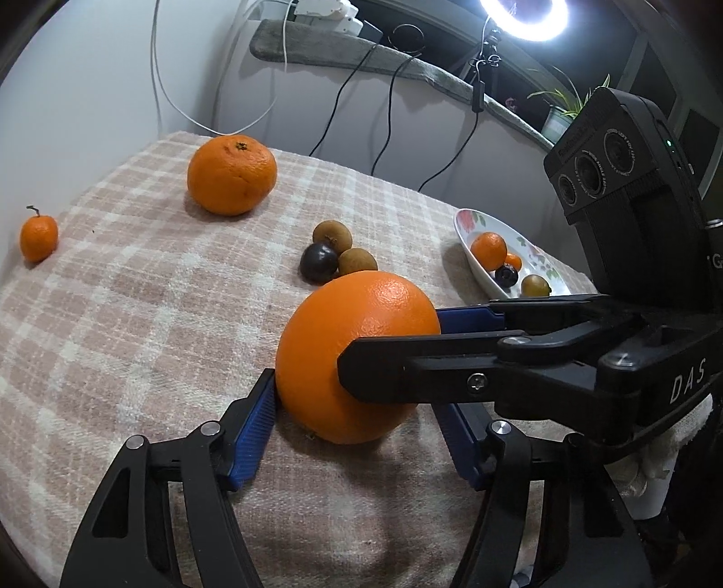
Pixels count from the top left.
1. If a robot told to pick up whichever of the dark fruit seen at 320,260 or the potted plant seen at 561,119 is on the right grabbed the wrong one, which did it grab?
The dark fruit
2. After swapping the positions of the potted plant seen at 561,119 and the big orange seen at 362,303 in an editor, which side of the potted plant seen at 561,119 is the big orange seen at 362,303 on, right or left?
Right
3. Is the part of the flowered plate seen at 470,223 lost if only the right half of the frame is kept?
No
